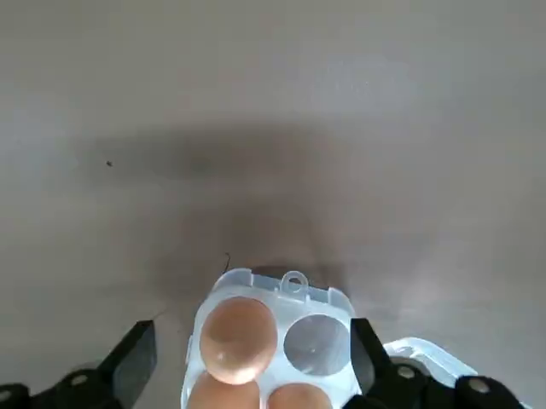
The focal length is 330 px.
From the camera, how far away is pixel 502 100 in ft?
0.604

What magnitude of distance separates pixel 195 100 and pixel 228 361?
0.478 feet

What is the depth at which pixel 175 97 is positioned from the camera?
0.639 ft

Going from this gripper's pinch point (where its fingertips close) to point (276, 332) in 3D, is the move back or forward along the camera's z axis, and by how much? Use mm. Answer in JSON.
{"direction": "forward", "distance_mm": 29}

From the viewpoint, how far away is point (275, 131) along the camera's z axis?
196 mm

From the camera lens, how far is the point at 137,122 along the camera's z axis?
199mm

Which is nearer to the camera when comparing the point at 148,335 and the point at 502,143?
the point at 148,335

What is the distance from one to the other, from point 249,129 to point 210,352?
0.126 meters

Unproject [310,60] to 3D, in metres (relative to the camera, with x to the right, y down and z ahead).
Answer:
(0.020, -0.082, 0.186)

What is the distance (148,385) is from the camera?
0.778 feet

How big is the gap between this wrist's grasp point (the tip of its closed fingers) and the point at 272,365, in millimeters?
59

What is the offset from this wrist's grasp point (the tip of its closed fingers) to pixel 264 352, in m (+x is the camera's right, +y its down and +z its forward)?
(0.004, 0.022, 0.017)

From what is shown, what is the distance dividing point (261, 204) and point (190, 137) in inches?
2.33

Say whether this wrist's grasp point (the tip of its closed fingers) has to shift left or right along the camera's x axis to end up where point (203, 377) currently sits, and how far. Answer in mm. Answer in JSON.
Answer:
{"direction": "left", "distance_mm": 33}

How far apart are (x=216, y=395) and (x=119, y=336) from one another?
0.090 m

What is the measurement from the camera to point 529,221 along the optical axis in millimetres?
198

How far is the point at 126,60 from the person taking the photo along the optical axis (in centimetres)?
19.2

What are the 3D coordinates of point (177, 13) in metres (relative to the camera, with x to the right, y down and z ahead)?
(-0.055, -0.109, 0.185)

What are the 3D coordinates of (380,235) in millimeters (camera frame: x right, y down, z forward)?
(66, 18, 205)

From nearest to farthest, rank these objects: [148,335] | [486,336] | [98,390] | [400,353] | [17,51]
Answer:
[98,390] → [148,335] → [400,353] → [17,51] → [486,336]

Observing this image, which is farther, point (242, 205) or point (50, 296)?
point (50, 296)

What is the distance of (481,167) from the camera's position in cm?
19.3

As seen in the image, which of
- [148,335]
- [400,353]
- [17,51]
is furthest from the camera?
[17,51]

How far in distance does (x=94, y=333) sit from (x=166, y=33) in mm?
206

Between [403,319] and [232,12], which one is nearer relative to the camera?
[232,12]

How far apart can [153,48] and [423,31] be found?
0.498 ft

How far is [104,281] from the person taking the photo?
22.4 cm
